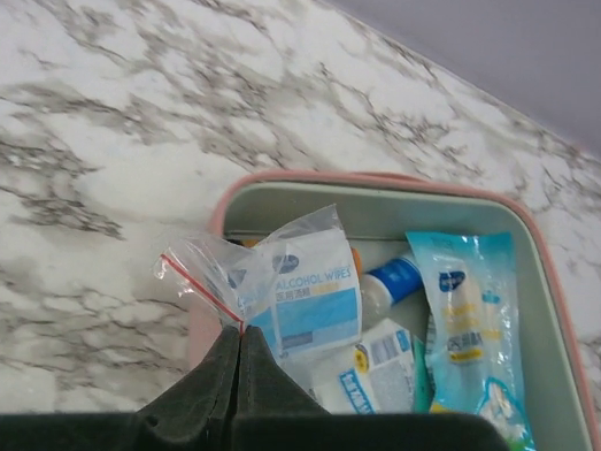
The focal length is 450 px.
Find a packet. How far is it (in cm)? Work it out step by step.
Location: (469, 270)
Endpoints: (428, 355), (518, 344)
Size in the image = sqrt((518 - 428)^2 + (355 - 344)^2) = 91 px
Actual size: about 6.8 cm
Depth = focal length * actual size / size in the image = 450 * 6.8 / 91 = 33.6 cm
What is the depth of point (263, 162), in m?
0.377
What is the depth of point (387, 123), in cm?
43.7
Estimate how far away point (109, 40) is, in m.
0.365
